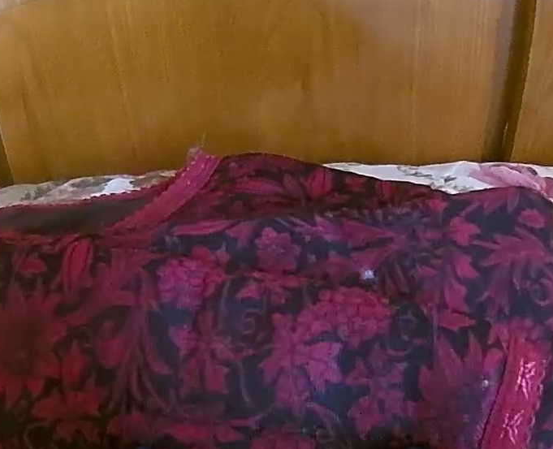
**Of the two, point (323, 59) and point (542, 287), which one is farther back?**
point (323, 59)

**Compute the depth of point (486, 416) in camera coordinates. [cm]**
11.5 cm

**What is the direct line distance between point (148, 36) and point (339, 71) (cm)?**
13.2 cm

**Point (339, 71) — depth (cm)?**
34.3 cm

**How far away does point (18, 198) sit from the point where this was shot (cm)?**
32.8 cm

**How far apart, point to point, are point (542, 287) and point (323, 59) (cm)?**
24.1 cm

